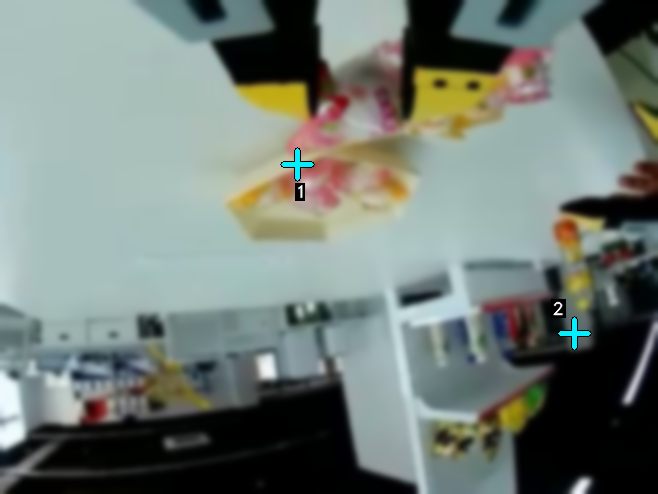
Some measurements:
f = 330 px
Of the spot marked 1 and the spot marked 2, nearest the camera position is the spot marked 1.
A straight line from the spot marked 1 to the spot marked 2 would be 280.6 in long.
